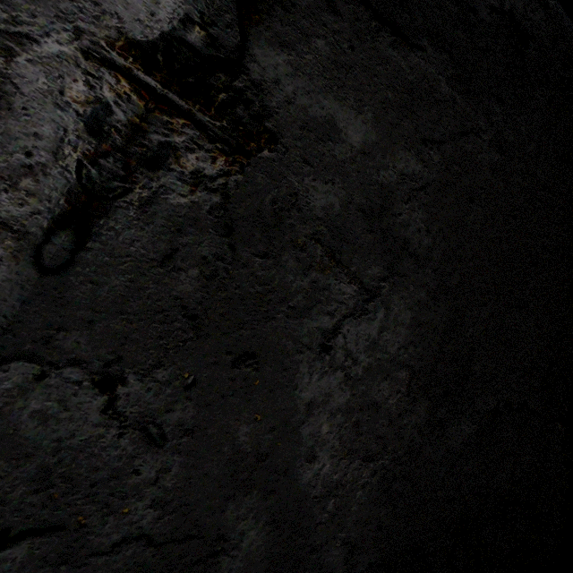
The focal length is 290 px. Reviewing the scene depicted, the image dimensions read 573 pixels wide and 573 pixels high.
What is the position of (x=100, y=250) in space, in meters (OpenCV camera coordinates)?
(-0.73, -0.14, 1.13)

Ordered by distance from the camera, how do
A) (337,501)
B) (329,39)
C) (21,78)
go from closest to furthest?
(21,78) → (337,501) → (329,39)

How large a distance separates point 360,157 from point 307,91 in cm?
45

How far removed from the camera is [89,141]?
3.72 ft

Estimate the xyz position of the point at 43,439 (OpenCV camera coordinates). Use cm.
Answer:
(-88, 55, 104)

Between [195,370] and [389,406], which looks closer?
[195,370]

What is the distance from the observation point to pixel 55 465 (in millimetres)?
1048

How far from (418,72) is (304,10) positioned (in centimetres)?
83

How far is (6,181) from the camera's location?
3.37ft

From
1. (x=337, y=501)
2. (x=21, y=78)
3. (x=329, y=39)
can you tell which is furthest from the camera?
(x=329, y=39)

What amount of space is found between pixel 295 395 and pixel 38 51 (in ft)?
5.80

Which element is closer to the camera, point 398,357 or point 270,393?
point 270,393

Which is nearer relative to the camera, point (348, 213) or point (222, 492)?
point (222, 492)

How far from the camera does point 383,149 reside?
5.65 ft

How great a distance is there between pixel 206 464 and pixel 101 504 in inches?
15.5

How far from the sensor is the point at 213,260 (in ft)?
4.27

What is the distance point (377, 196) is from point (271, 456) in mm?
1507

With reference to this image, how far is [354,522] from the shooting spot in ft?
5.03

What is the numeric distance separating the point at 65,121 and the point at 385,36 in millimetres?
1843

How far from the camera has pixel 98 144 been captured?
3.75ft

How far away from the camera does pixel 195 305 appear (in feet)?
4.14

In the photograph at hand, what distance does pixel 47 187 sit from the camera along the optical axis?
1.07 meters

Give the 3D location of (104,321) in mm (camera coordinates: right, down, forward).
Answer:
(-716, 139, 1126)
